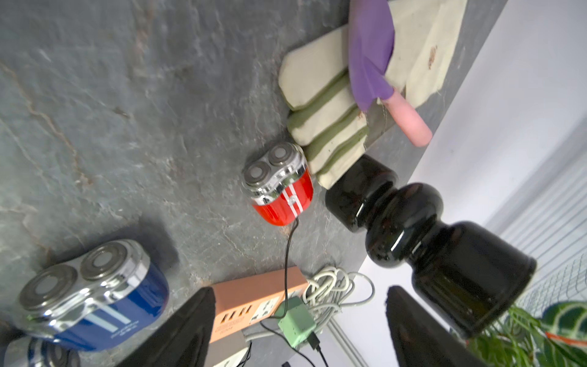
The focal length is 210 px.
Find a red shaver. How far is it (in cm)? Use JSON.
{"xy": [279, 187], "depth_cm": 15.4}
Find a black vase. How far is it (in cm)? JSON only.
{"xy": [413, 228], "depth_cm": 20.3}
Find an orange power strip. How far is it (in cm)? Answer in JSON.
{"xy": [251, 295], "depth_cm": 23.2}
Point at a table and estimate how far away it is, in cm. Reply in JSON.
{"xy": [111, 111], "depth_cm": 9.9}
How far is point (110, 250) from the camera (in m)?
0.118
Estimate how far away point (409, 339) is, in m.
0.077
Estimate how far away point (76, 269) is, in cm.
11.0
